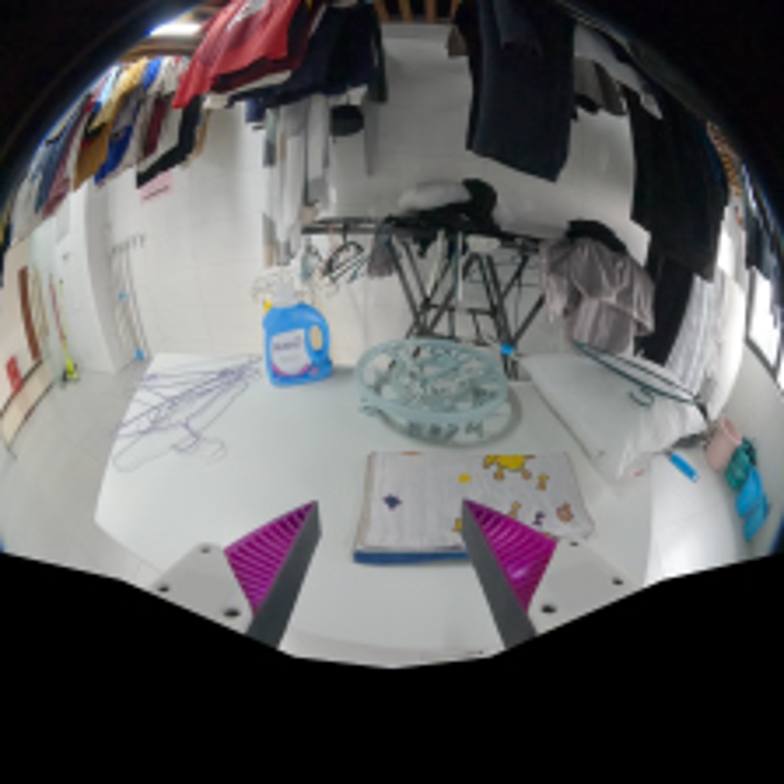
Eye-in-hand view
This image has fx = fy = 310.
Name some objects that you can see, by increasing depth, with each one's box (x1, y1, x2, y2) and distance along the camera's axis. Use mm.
1. white pillow: [522, 354, 707, 483], 413 mm
2. blue detergent bottle: [262, 280, 332, 388], 641 mm
3. gray shirt: [539, 238, 654, 354], 913 mm
4. white pillow: [399, 182, 472, 210], 1122 mm
5. black folding drying rack: [301, 217, 542, 378], 1623 mm

